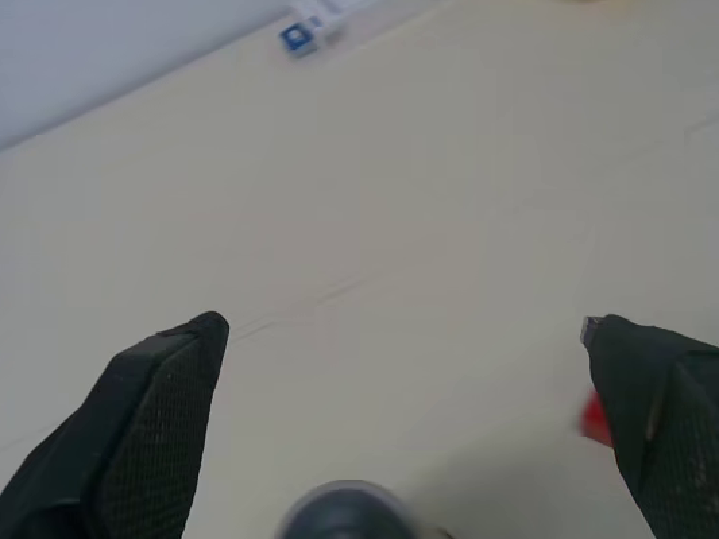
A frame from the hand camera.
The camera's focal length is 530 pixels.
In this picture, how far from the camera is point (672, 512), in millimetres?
Depth: 72 mm.

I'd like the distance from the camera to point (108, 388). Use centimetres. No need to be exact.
I'd estimate 7 cm.

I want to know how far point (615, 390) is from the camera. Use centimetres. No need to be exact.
It's 9 cm away.

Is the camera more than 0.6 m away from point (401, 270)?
No.

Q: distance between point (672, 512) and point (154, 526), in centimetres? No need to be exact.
Around 7 cm, point to point.

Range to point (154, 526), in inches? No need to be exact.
Somewhere near 3 in.

